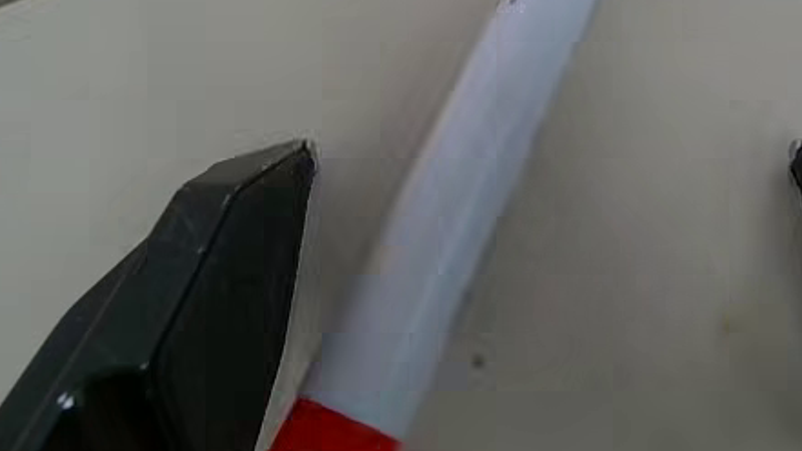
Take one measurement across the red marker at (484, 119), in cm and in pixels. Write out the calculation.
Actual size ≈ 1.3 cm
Edge pixels: (447, 102), (532, 142)
Size in the image = sqrt((532 - 447)^2 + (142 - 102)^2) = 94 px
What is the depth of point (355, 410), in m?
0.08
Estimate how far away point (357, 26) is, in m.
0.12
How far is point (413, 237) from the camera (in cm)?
9.1
